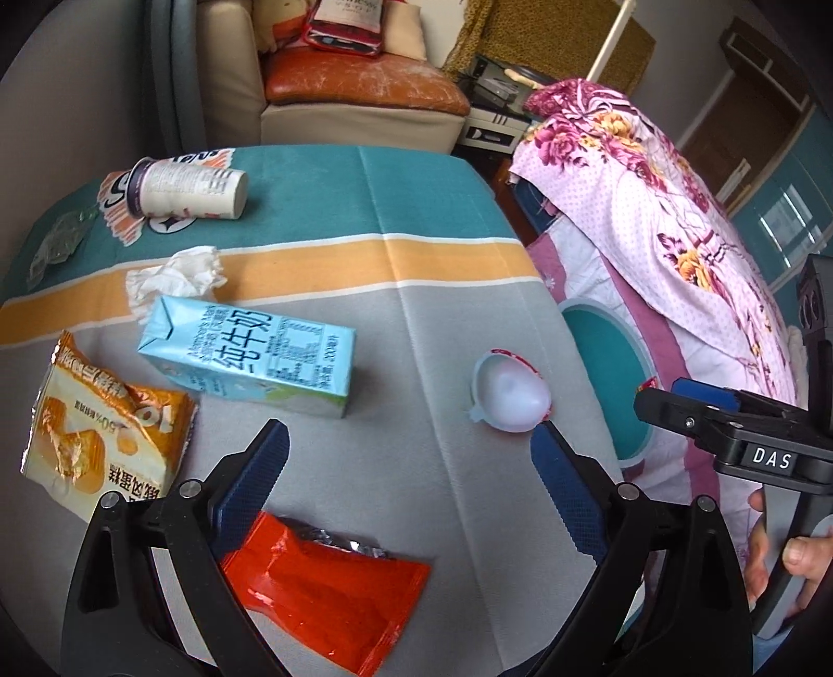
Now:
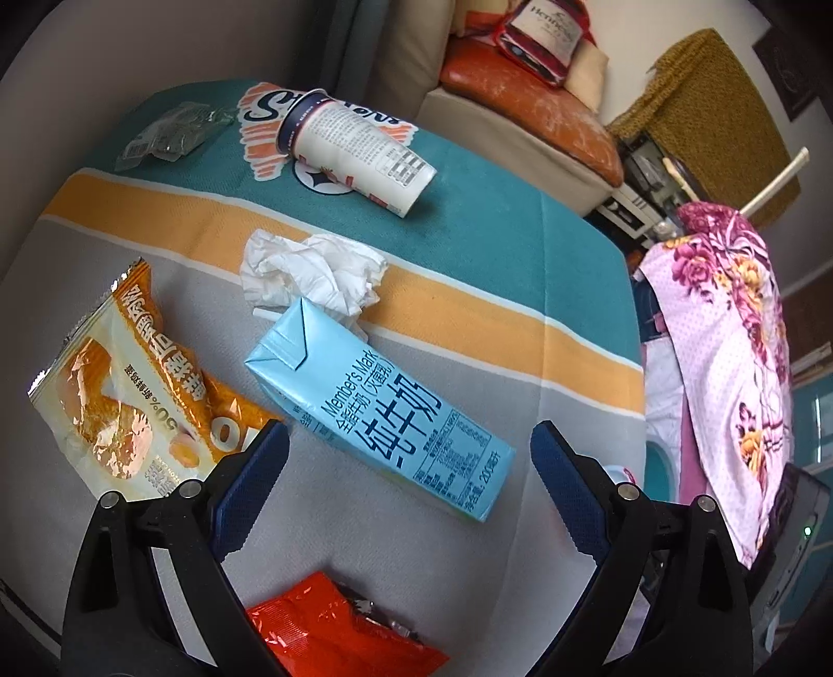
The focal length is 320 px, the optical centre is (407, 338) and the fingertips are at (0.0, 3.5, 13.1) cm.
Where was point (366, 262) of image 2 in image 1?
[205, 257]
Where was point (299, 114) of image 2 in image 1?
[135, 184]
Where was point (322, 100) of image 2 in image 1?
[147, 165]
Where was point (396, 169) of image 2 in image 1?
[212, 185]
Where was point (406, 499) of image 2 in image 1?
[299, 419]
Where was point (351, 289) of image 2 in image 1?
[202, 281]
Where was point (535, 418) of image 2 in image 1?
[403, 315]
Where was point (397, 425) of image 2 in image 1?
[240, 343]
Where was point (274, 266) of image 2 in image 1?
[146, 290]
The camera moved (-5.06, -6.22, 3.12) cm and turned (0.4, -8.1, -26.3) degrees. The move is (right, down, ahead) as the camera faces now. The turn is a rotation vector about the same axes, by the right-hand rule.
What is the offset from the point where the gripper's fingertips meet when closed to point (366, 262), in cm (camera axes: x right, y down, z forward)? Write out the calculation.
In image 1: (205, 257)
Lens distortion: too large to triangulate
Depth by eye ≈ 16.1 cm
Right of the camera = (x − centre x) × depth / focal length = (366 − 407) × 16.1 / 320 = -2.1 cm
Down from the camera = (y − centre y) × depth / focal length = (262 − 338) × 16.1 / 320 = -3.8 cm
From the fingertips = (right, down, depth) − fingertips = (-2.1, -3.8, 16.1) − (0.0, 3.5, 13.1) = (-2.1, -7.3, 3.0) cm
Would the fingertips close on that exact spot? no
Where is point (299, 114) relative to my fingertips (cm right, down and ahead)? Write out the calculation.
In image 1: (135, 184)
Lens distortion: too large to triangulate
Depth by eye ≈ 16.5 cm
Right of the camera ≈ -7.2 cm
Down from the camera ≈ -14.8 cm
From the fingertips = (right, down, depth) − fingertips = (-7.2, -14.8, 16.5) − (0.0, 3.5, 13.1) = (-7.2, -18.3, 3.4) cm
Would the fingertips close on that exact spot? no
